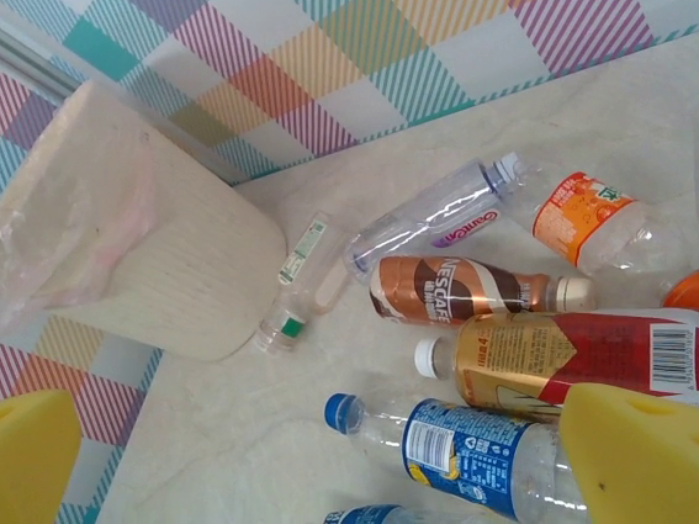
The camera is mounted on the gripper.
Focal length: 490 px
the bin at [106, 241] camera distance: 45.8 cm.
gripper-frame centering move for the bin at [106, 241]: 19.6 cm to the left, 13.9 cm down.
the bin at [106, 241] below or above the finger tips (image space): Above.
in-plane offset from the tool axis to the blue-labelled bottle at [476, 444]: 9.8 cm to the right, 17.1 cm down.
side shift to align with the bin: 19.6 cm to the left.
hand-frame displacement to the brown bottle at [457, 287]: 10.8 cm to the right, 12.6 cm down, 23.8 cm forward.
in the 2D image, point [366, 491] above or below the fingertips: Below.
